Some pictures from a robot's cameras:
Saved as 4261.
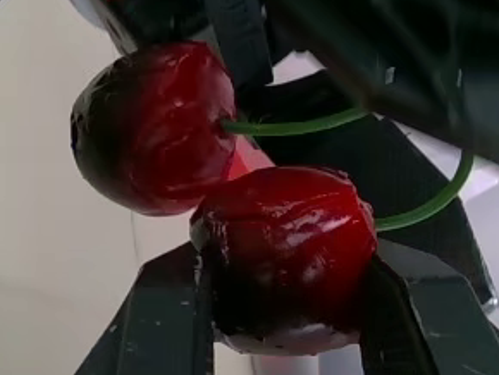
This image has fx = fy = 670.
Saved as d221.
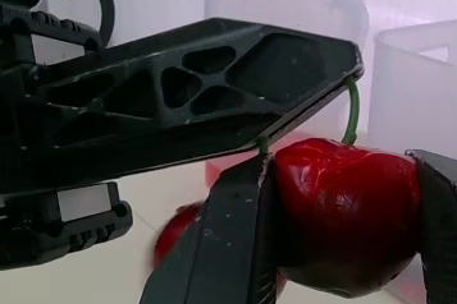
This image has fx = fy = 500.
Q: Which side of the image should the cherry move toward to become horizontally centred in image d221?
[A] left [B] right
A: [A]
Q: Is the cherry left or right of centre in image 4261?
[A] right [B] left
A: [B]
